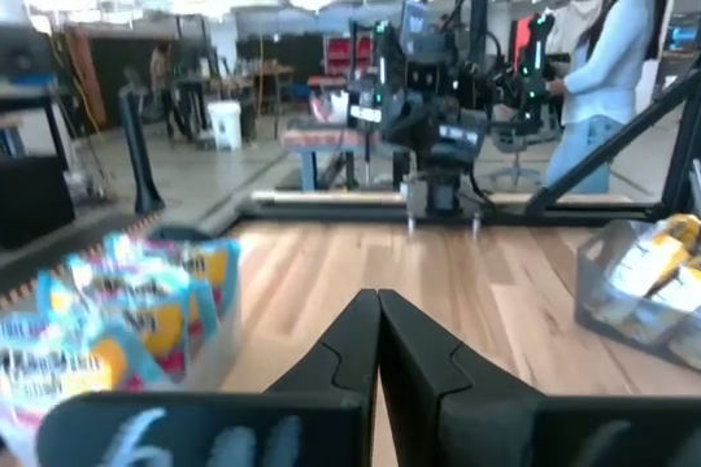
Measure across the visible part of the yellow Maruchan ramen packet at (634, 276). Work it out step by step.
True size ≈ 15.2 cm
Opposite edges: (594, 317), (695, 216)
Size in pixels = √((695 - 594)² + (317 - 216)²) = 143 px
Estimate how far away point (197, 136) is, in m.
5.646
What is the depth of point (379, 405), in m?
0.352
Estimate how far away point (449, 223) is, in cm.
72.3
